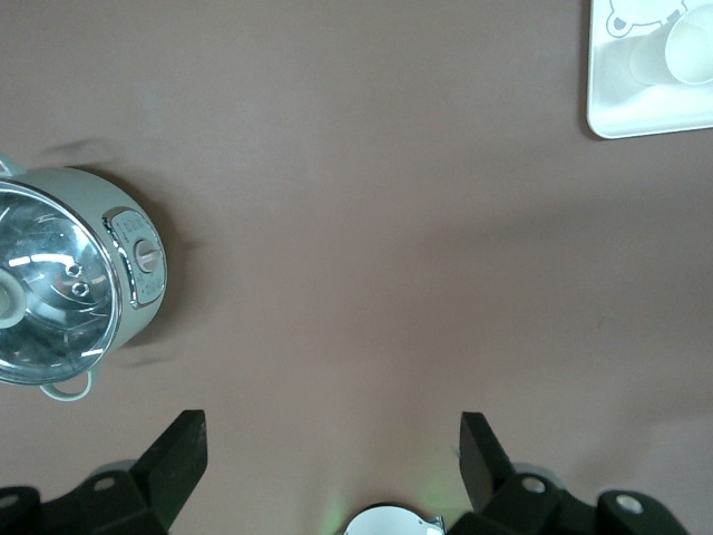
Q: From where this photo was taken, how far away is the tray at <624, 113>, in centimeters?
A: 53.8 centimeters
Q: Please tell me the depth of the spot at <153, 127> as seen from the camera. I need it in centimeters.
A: 55.2 centimeters
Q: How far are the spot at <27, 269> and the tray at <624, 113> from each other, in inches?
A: 30.0 inches
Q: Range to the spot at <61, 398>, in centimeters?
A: 55.0 centimeters
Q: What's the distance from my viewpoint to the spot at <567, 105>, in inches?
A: 21.3 inches
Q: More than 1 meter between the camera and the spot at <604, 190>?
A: No
